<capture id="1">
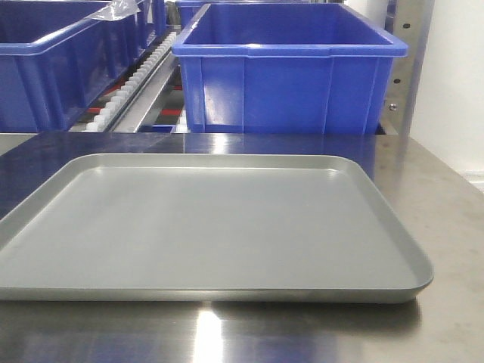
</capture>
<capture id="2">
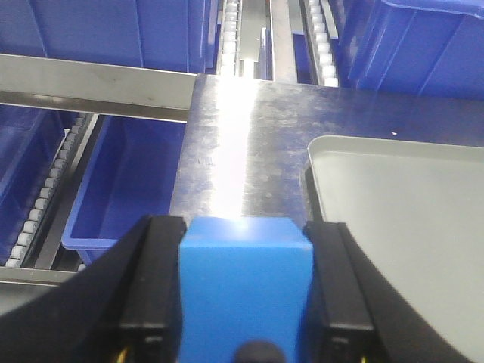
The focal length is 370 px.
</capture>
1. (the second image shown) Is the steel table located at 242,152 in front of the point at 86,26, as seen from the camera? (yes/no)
Yes.
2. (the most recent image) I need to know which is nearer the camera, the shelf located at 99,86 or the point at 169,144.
The shelf located at 99,86.
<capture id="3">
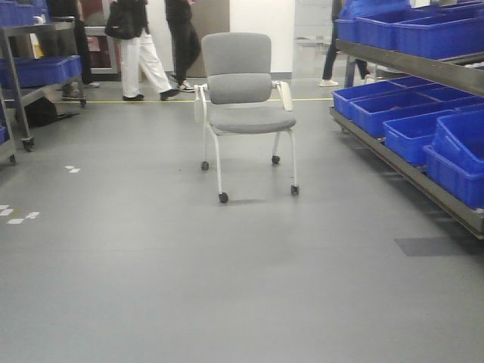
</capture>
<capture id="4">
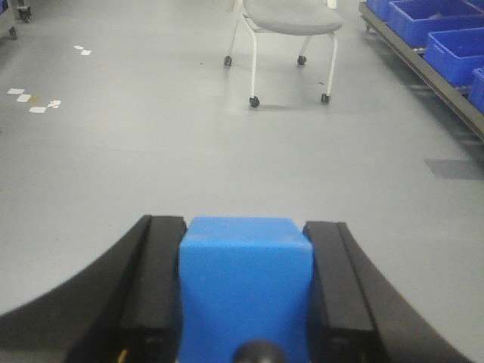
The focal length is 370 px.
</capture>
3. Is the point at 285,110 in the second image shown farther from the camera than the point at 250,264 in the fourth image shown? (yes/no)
Yes.
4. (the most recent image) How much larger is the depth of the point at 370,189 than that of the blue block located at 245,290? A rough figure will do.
1459 mm.
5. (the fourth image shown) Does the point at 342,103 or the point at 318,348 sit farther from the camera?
The point at 342,103.
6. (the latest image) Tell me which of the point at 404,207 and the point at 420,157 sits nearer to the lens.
The point at 404,207.
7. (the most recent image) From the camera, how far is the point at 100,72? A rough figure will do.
2361 mm.
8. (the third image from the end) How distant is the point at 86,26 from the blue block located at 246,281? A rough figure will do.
513 mm.
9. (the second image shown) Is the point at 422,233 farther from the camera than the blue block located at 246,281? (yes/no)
Yes.
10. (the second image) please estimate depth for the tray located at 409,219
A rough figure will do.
356 mm.
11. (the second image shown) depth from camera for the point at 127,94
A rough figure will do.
600 mm.
